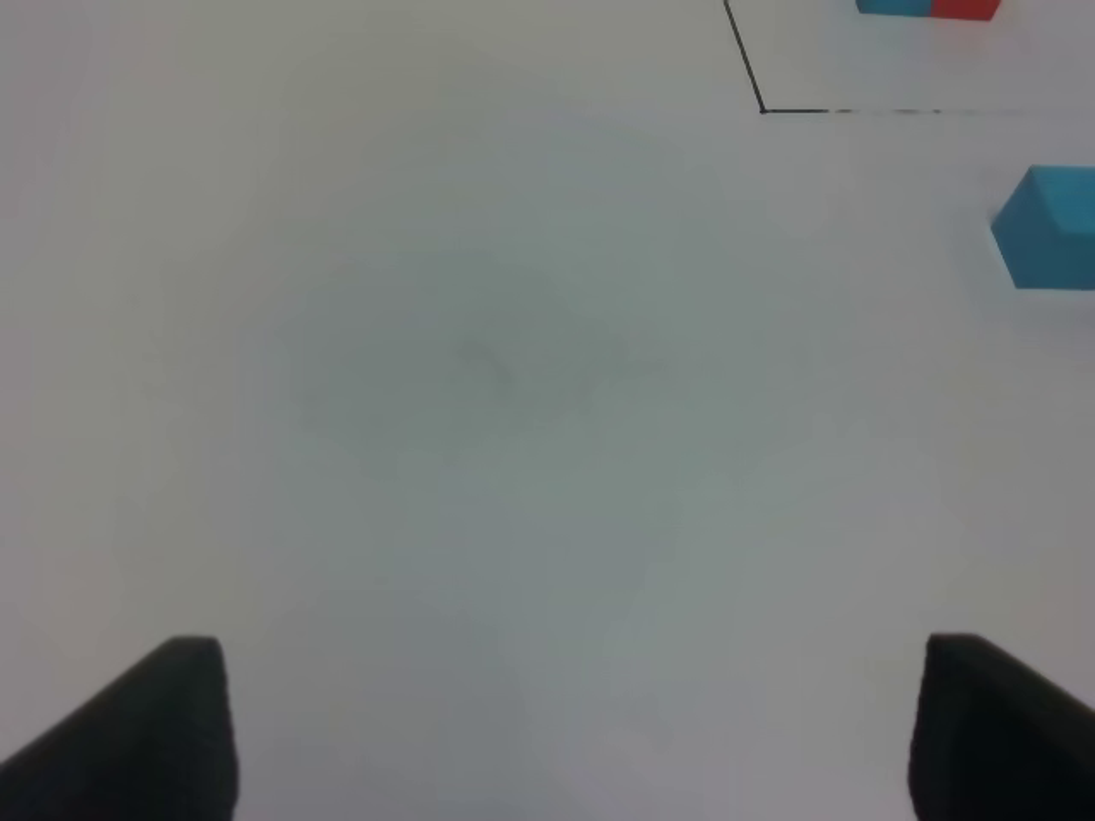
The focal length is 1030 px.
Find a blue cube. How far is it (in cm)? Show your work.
Position in the image: (1044, 230)
Edges: (1043, 166), (1043, 288)
Size in the image = 288 - 166 = 122 px
True size ≈ 5.3 cm
Depth = focal length · true size / size in the image = 1030 · 5.3 / 122 = 44.7 cm
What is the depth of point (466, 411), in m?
0.40
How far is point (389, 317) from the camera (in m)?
0.42
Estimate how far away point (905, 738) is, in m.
0.10
